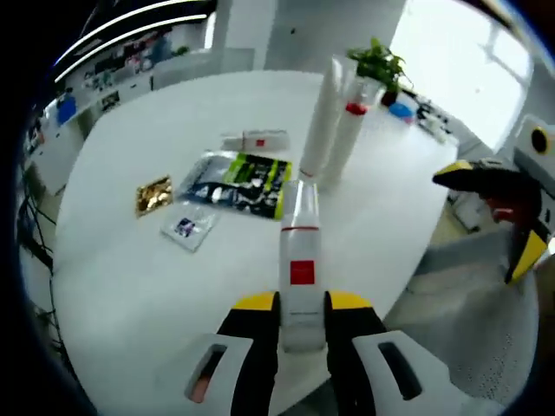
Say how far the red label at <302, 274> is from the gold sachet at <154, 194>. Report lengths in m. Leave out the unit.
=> 0.248
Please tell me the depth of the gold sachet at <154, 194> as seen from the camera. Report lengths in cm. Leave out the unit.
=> 21.6
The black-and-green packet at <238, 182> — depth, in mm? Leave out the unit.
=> 252
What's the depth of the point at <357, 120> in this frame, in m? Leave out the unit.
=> 0.210
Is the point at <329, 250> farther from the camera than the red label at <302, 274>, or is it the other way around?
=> point at <329, 250>
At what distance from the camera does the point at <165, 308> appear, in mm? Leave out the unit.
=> 136
